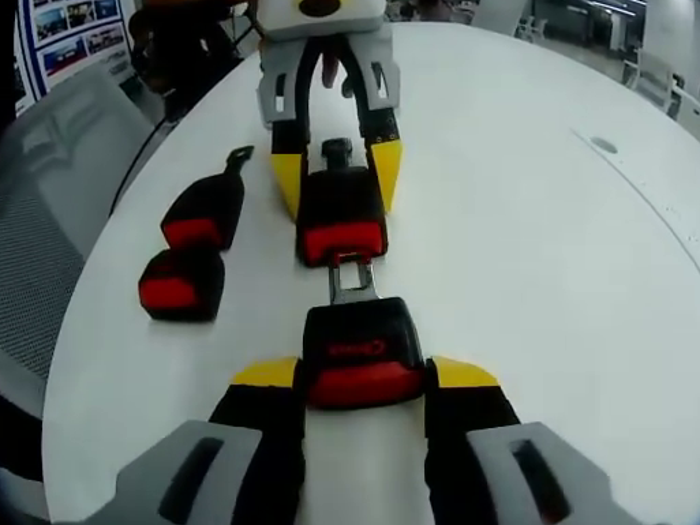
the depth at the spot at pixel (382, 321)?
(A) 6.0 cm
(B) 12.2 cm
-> B
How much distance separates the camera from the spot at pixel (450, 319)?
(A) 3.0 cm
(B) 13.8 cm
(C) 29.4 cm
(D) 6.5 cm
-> B
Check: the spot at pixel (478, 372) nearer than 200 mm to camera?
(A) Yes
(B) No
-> A
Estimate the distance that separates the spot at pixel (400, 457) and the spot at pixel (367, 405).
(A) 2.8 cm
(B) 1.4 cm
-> A
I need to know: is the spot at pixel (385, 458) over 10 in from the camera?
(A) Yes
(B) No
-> B
